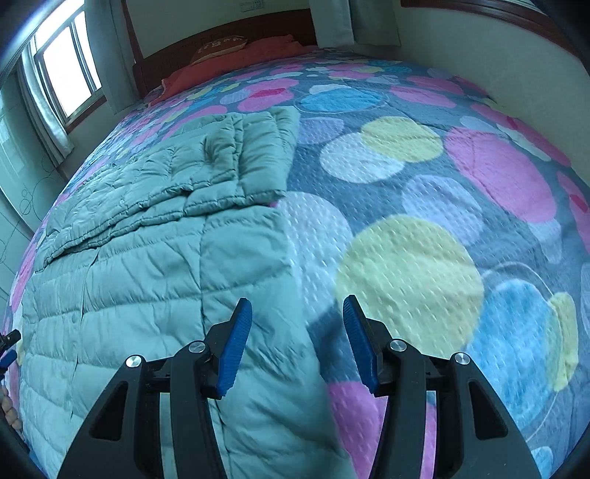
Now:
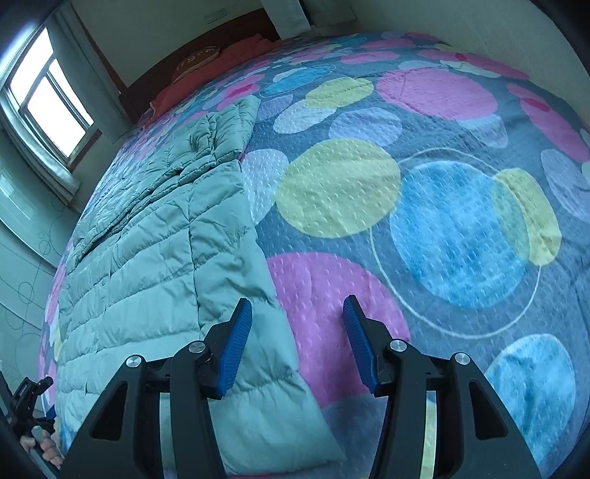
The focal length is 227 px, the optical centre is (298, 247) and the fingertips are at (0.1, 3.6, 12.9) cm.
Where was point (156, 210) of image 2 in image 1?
[149, 247]
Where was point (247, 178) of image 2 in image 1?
[289, 238]
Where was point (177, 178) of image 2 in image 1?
[183, 204]
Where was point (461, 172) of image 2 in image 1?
[528, 295]
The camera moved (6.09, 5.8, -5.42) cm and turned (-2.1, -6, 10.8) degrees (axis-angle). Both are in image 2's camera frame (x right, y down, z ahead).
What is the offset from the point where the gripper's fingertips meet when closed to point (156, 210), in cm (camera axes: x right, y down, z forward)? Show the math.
Same point in image 1: (149, 247)
Lens distortion: too large to triangulate
Estimated depth ≈ 21.9 cm
Right of the camera ≈ -16.2 cm
Down from the camera ≈ -4.2 cm
From the fingertips = (right, down, depth) - fingertips = (-16.2, -4.2, 21.9) - (0.1, 3.6, 12.9) = (-16.3, -7.8, 9.0) cm
Would the fingertips close on that exact spot? no
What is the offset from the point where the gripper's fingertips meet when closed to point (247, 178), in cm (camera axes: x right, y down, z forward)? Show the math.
Same point in image 1: (289, 238)
Lens distortion: small
Without the rotation = (289, 238) rotated by (2.1, 6, -10.8) degrees = (310, 229)
Parallax in x = 310 - 247 = 63 px
Pixels from centre = 310 - 298 = 12 px
Depth = (focal length × move right - pixels from centre × move ahead) / parallax = (227 × 6.09 - 12 × (-5.42)) / 63 = (1382.43 - (-65.04)) / 63 = 1447.47 / 63 = 23.0 cm
Right of the camera ≈ -5.4 cm
Down from the camera ≈ -7.4 cm
From the fingertips = (right, down, depth) - fingertips = (-5.4, -7.4, 23.0) - (0.1, 3.6, 12.9) = (-5.5, -11.0, 10.1) cm
Would the fingertips close on that exact spot? no
